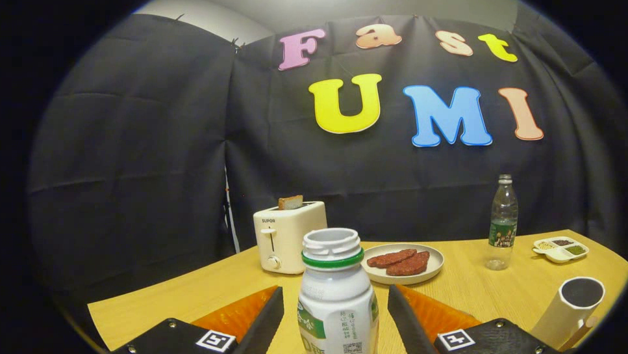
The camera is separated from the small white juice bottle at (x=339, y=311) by 3.6in.
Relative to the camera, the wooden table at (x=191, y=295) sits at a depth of 11.7in.
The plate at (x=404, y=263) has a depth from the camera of 13.7in.
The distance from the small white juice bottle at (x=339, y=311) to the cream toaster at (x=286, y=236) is 12.6in.
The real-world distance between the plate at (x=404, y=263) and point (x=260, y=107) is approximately 34.2in.
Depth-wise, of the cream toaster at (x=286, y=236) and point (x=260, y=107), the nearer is the cream toaster at (x=286, y=236).
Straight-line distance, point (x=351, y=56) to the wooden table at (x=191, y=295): 43.2in.
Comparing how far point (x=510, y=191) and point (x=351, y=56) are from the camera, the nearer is point (x=510, y=191).
